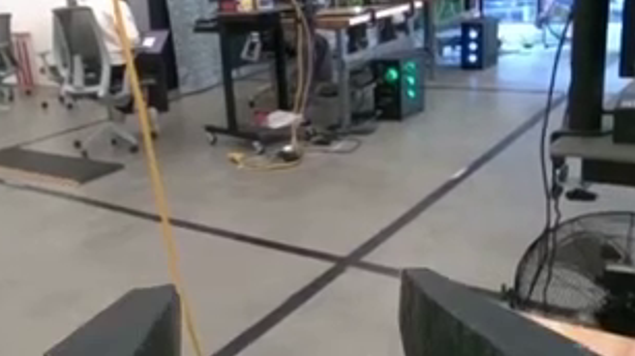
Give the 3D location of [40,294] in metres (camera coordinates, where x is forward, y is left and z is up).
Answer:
(2.728, 1.185, -0.501)

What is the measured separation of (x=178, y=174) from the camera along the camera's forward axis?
4152 mm

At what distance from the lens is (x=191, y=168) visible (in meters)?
4.27

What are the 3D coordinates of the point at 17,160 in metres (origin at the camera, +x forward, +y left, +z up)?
(4.640, 2.191, 0.129)

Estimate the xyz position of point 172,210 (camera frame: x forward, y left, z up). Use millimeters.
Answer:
(3617, 802, -176)

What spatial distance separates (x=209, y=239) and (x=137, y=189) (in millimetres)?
917

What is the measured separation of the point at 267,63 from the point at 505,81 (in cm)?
211.4

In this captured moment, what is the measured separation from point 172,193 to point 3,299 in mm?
1308

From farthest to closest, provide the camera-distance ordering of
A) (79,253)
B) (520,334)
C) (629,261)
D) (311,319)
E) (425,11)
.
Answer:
(425,11) > (79,253) > (311,319) > (629,261) > (520,334)

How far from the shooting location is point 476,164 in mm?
4031

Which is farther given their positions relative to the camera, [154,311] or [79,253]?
[79,253]

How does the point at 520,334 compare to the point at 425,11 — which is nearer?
the point at 520,334

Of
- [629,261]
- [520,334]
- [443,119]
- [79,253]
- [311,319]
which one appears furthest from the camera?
[443,119]

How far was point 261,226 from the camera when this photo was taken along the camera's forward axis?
3343 mm

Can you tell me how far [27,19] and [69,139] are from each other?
1418 mm

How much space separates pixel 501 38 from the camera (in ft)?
19.04

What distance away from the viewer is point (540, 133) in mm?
4499

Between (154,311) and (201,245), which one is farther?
(201,245)

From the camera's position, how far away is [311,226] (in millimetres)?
3318

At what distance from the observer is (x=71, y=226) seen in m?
3.45

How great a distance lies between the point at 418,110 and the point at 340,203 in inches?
77.21

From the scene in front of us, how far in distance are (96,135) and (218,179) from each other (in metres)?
1.58

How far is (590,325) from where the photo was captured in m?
1.89
